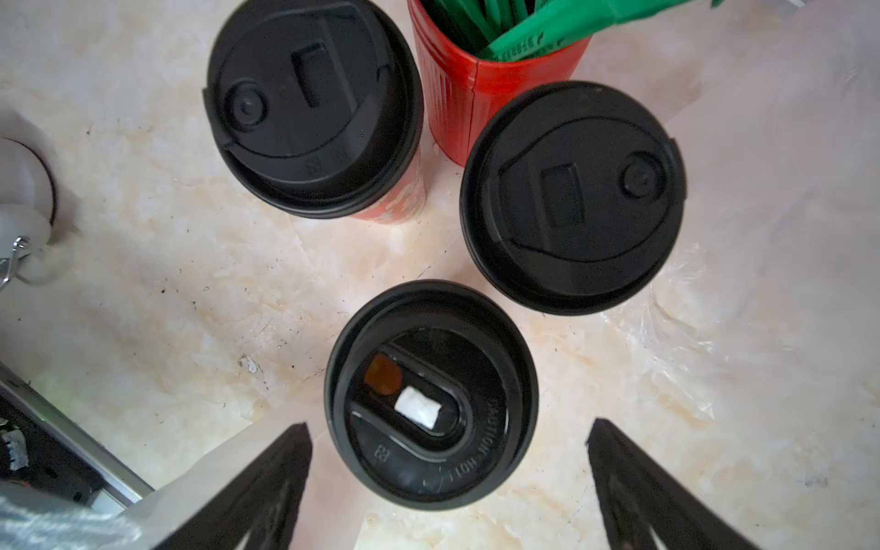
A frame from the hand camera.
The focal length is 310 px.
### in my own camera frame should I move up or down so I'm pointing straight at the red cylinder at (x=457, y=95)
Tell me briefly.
It's up.

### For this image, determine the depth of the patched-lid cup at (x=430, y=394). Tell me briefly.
Roughly 11.8 centimeters from the viewpoint.

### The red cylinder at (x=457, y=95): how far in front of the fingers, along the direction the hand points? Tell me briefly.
13.6 centimeters along the approach axis.

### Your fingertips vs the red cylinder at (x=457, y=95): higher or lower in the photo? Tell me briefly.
In the photo, the fingertips appear lower than the red cylinder at (x=457, y=95).

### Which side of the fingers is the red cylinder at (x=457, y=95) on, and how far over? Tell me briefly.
It's 0.6 centimeters to the right.

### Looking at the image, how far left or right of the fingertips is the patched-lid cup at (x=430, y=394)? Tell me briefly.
0.6 centimeters to the left.

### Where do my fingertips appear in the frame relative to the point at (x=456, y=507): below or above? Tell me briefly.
The fingertips appear above the point at (x=456, y=507) in the frame.

